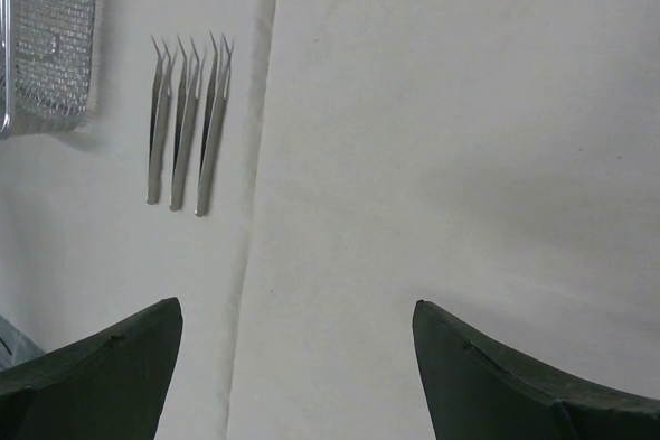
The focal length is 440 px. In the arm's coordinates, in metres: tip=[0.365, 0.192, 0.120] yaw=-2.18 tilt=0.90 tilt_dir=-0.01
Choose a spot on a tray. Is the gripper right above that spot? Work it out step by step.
Tray: at (45, 57)
Going straight down, the gripper lands at: (415, 265)
Error right in the image ≈ -0.282 m
Error up in the image ≈ 0.137 m
Image right, in the arm's axes = (cos(yaw), sin(yaw)) = (cos(-2.18), sin(-2.18)) = (-0.572, -0.820)
Image up, in the arm's axes = (-sin(yaw), cos(yaw)) = (0.820, -0.572)
Move = error right × image right + error up × image up = -0.282 × (-0.572, -0.820) + 0.137 × (0.820, -0.572) = (0.274, 0.153) m
Goal = tip + move = (0.365, 0.192) + (0.274, 0.153) = (0.639, 0.345) m
Distance to move = √(0.274² + 0.153²) = 0.314 m
Lined up (within 0.02 m)? 0.314 ≥ 0.02, so no
